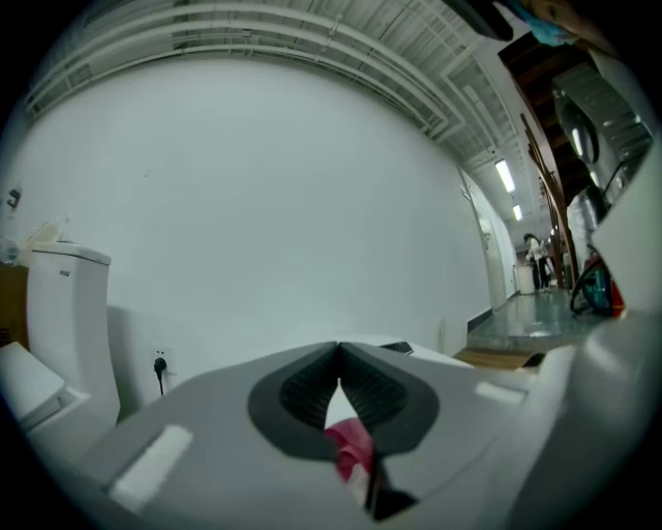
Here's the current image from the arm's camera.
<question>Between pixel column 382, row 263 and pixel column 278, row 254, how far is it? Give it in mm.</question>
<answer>427 mm.</answer>
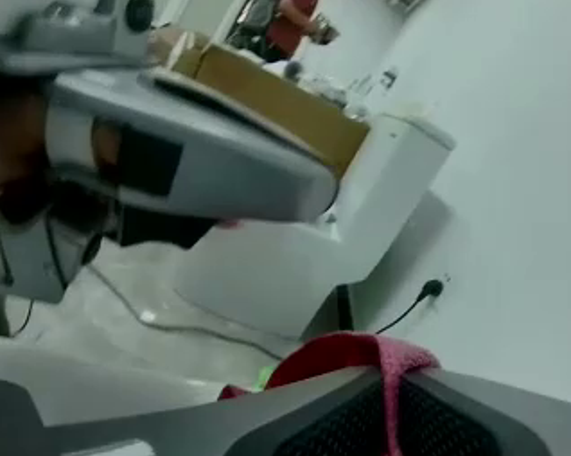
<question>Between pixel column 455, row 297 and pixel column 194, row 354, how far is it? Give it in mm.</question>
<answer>622 mm.</answer>
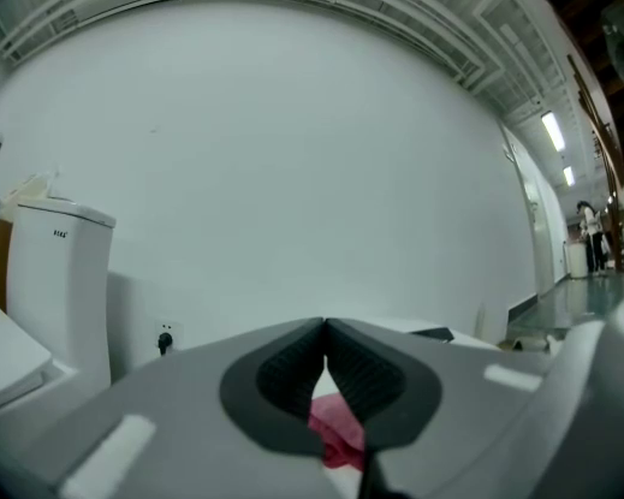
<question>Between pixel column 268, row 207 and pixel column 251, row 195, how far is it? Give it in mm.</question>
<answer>61 mm.</answer>
